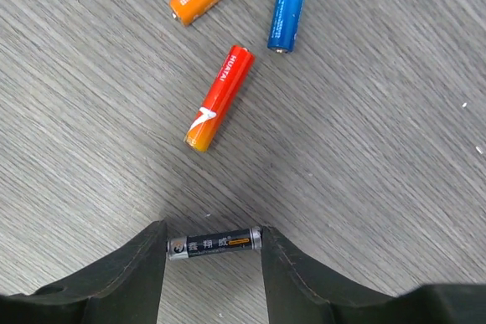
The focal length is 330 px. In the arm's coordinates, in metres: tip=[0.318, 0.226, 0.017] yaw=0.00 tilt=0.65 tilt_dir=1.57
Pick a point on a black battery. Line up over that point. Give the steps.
Black battery: pixel (214, 242)
Going straight down, the gripper lands at: (213, 230)
Offset right in the image ≈ 0.001 m
Offset up in the image ≈ -0.005 m
Image right, in the arm's axes = (cos(yaw), sin(yaw)) = (cos(0.00), sin(0.00)) = (1.000, 0.000)
Image up, in the arm's axes = (-sin(yaw), cos(yaw)) = (0.000, 1.000)
Move = offset right × image right + offset up × image up = 0.001 × (1.000, 0.000) + (-0.005) × (0.000, 1.000) = (0.001, -0.005) m
Goal = tip + move = (0.318, 0.226) + (0.001, -0.005) = (0.319, 0.221) m
Distance to move = √(0.001² + (-0.005)²) = 0.005 m
Lined up before moving (within 0.02 m)? 0.005 < 0.02, so yes
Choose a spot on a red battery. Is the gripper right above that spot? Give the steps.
Red battery: pixel (218, 96)
Going straight down, the gripper lands at: (213, 230)
Offset right in the image ≈ 0.001 m
Offset up in the image ≈ 0.058 m
Image right, in the arm's axes = (cos(yaw), sin(yaw)) = (cos(0.00), sin(0.00)) = (1.000, 0.000)
Image up, in the arm's axes = (-sin(yaw), cos(yaw)) = (0.000, 1.000)
Move = offset right × image right + offset up × image up = 0.001 × (1.000, 0.000) + 0.058 × (0.000, 1.000) = (0.001, 0.058) m
Goal = tip + move = (0.318, 0.226) + (0.001, 0.058) = (0.319, 0.284) m
Distance to move = √(0.001² + 0.058²) = 0.058 m
Lined up (within 0.02 m)? 0.058 ≥ 0.02, so no
